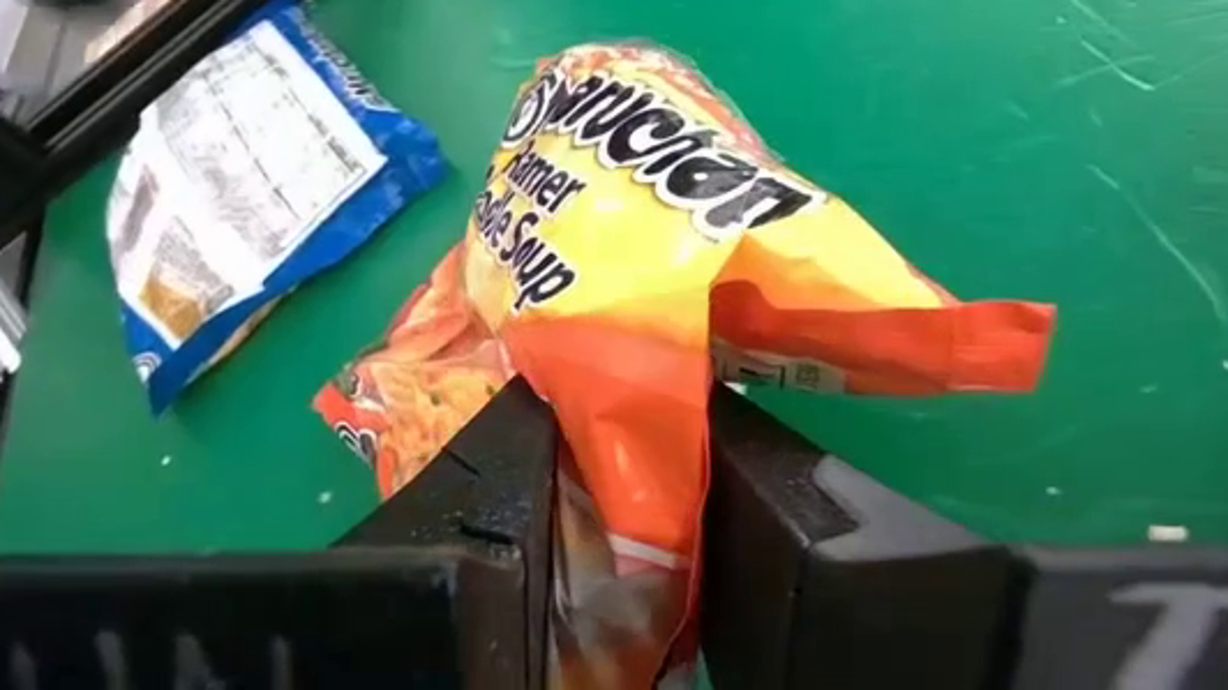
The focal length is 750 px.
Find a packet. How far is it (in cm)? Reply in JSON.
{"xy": [278, 160], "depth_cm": 23.8}
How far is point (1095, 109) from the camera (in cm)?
14.5
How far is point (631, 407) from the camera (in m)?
0.078
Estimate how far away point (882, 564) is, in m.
0.047
